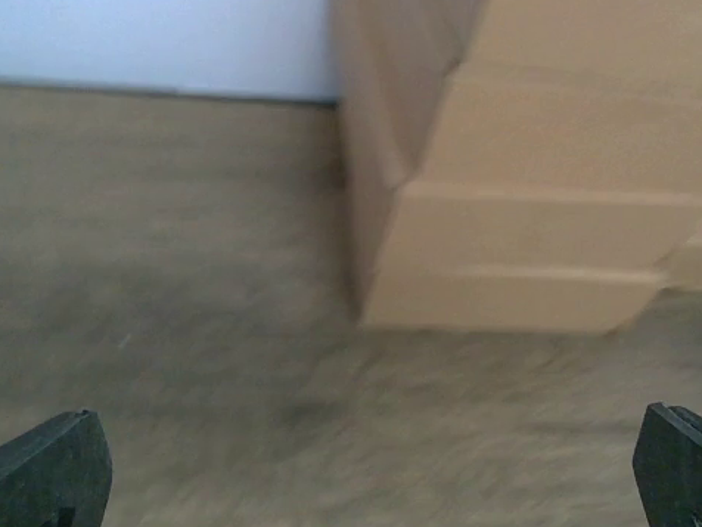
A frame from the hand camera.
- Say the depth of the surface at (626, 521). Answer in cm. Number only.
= 31.5
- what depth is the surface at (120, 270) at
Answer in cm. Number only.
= 36.7
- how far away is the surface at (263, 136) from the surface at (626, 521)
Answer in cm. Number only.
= 36.3
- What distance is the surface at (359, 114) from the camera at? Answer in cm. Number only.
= 35.5
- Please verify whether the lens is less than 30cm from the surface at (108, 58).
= no
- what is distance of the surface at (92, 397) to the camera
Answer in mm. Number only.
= 314
